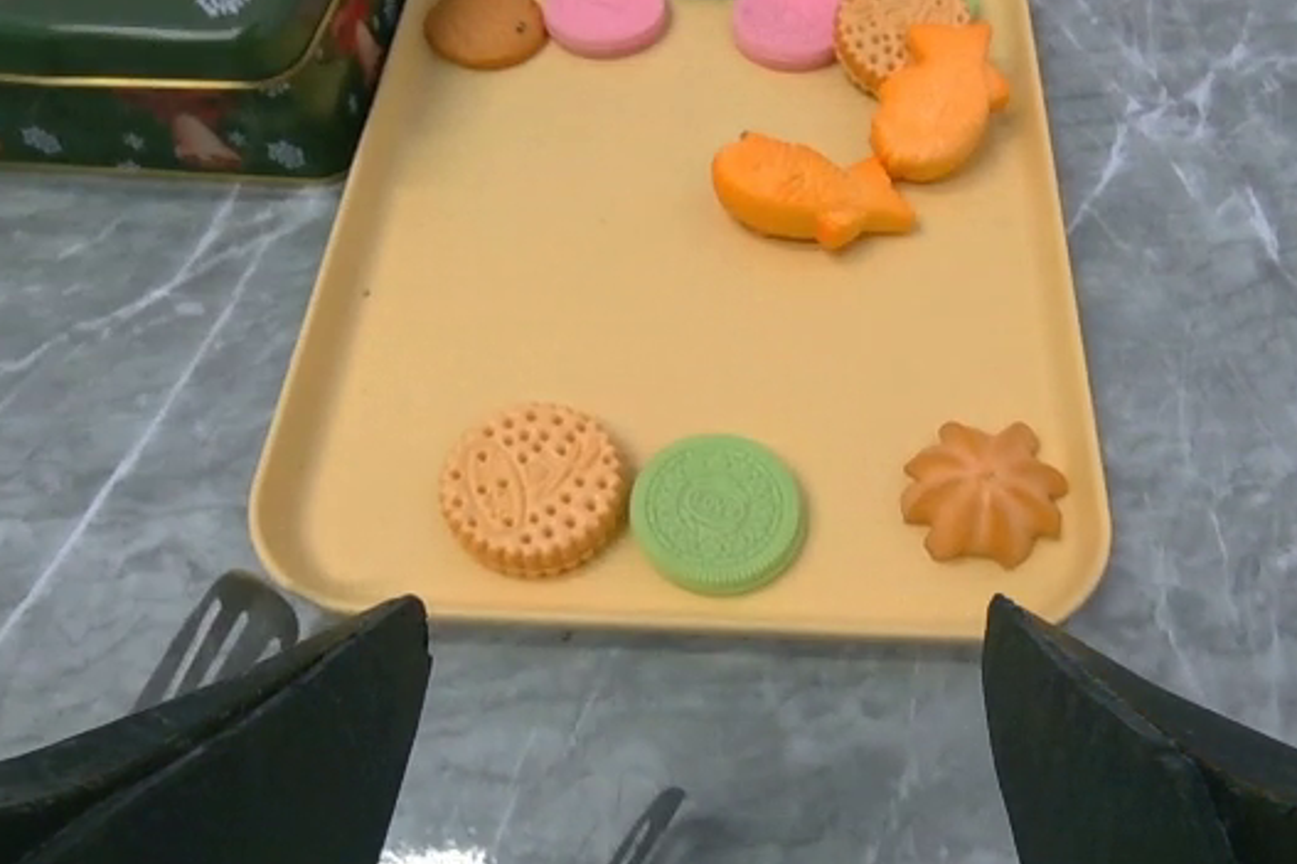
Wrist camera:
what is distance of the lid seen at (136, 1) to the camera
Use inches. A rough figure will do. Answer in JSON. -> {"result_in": 11}
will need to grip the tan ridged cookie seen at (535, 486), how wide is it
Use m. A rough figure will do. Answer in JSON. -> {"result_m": 0.05}
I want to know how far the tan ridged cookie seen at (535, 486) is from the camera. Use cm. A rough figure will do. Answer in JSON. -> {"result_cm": 25}
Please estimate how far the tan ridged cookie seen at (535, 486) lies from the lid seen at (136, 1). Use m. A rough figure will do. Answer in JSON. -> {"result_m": 0.18}
